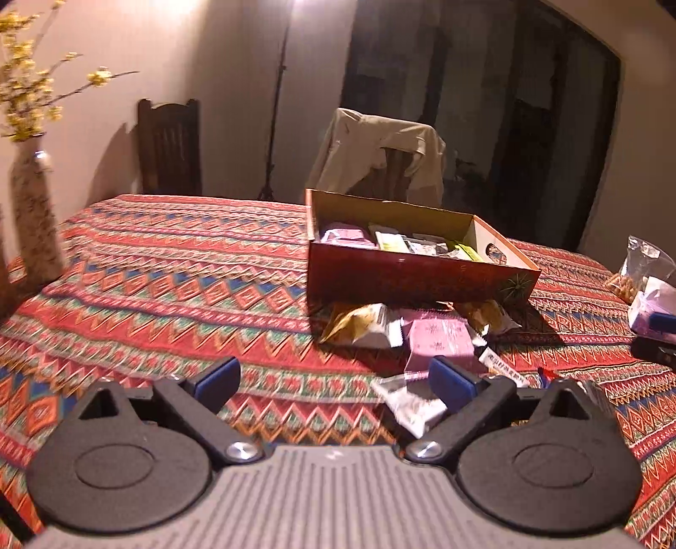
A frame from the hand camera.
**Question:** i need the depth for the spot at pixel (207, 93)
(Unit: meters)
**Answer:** 1.026

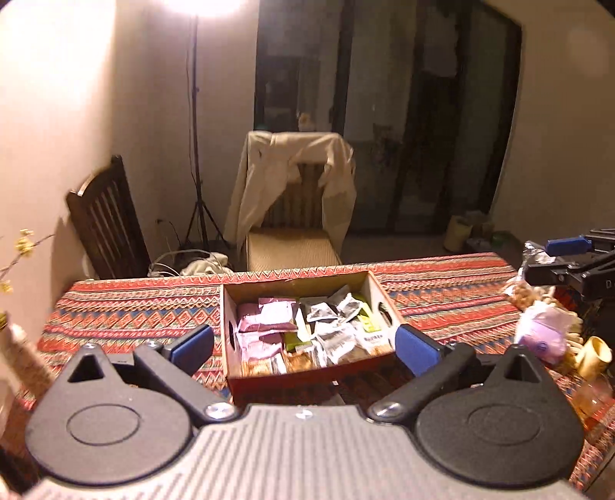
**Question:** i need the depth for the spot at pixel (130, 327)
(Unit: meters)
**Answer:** 0.514

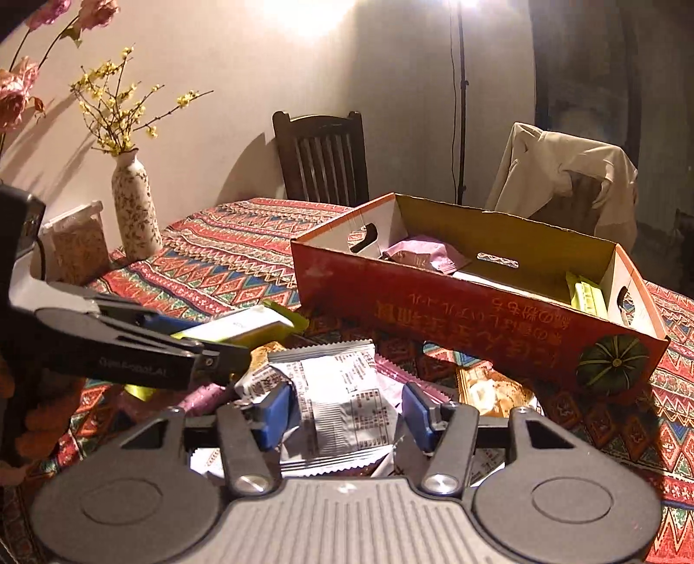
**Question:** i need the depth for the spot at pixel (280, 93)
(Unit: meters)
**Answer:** 0.722

